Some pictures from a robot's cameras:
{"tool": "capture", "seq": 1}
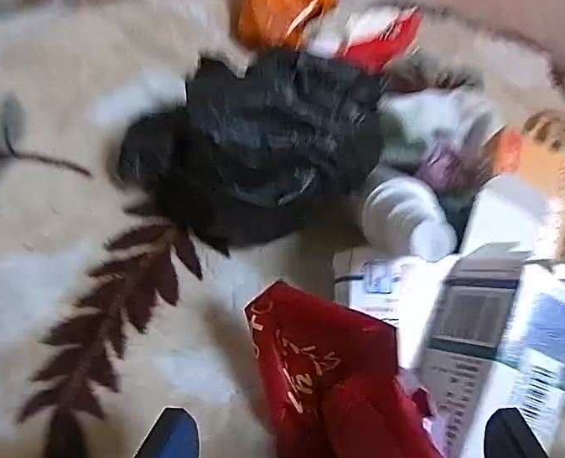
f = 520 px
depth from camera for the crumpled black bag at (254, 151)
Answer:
17.6 centimeters
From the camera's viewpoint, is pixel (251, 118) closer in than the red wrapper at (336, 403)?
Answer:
no
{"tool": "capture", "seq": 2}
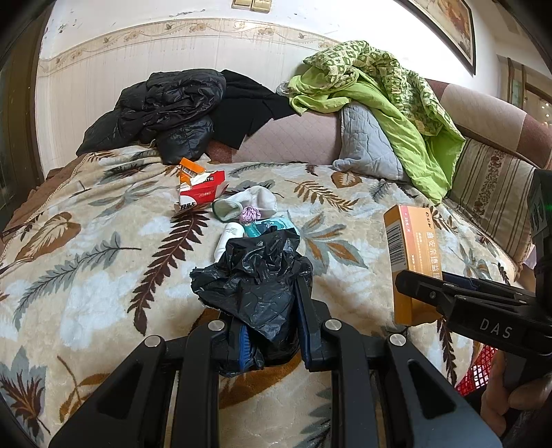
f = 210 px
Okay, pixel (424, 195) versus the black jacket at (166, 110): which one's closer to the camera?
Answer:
the black jacket at (166, 110)
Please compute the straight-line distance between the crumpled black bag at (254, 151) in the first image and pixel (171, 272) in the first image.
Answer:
5.5 centimeters
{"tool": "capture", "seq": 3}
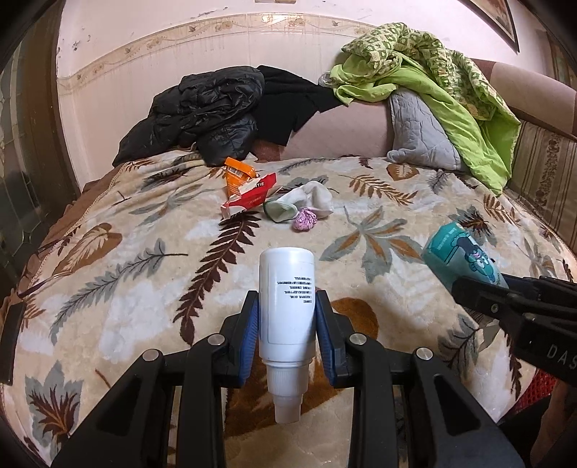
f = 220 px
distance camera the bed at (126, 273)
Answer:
22.5 centimeters
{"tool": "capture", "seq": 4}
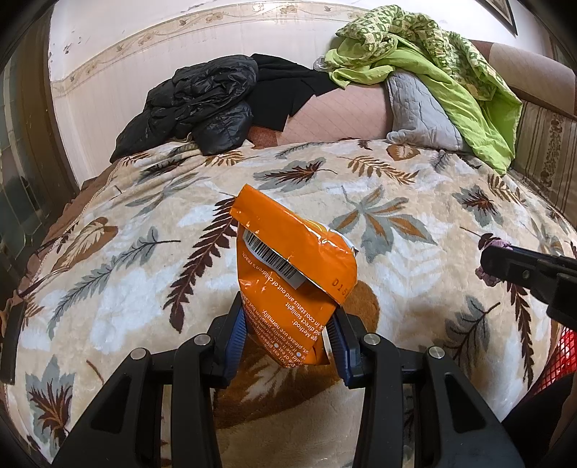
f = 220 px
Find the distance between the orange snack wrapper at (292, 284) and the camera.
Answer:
8.8 centimeters
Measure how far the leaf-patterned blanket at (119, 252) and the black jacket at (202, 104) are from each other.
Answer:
45.7 centimeters
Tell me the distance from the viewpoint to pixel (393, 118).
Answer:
61.3 centimeters
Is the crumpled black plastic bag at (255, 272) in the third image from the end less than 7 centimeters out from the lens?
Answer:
no
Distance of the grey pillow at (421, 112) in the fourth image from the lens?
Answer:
48.6 centimeters
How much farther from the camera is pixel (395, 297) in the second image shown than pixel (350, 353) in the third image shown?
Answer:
7.7 centimeters
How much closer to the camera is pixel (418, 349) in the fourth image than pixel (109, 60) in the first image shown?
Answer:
9.0 centimeters
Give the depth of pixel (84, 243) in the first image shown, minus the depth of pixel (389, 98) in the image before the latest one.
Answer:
-43.6 centimeters
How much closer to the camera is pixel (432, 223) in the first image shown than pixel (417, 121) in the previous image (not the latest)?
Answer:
36.6 centimeters
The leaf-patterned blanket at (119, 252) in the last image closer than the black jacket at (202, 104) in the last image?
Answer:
yes
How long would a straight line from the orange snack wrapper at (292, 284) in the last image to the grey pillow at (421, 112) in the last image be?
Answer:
68.6 centimeters
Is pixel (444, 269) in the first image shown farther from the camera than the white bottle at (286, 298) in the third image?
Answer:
yes
